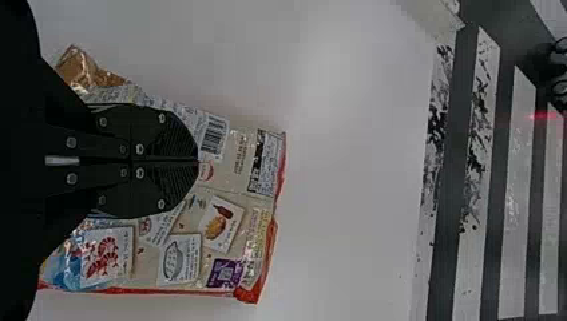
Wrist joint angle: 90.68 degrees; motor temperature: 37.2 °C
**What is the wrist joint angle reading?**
The wrist joint angle is 90.68 degrees.

**Where along the depth axis is the bag at x=219, y=181, counting from the camera? In centimetres, please. Digits only.**
23.8

**Estimate the distance that separates the bag at x=219, y=181 and the spot at pixel x=514, y=288. In centimetres, please. Digits only.**
323.5

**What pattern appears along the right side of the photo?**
It has alternating dark and light stripes, with black speckled marks on some of the light ones.

**Which lies at a shorter distance from the camera: the spot at pixel x=483, y=174 or the spot at pixel x=417, y=24?**
spot at pixel x=417, y=24

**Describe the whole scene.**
A black gripper reaches in from the left over a printed package lying on a plain white surface. To the right, beyond the edge of the surface, are dark and light stripes with some dark objects near the upper corner.

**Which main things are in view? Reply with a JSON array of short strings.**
["black gripper", "printed bag", "white surface", "dark and light stripes"]

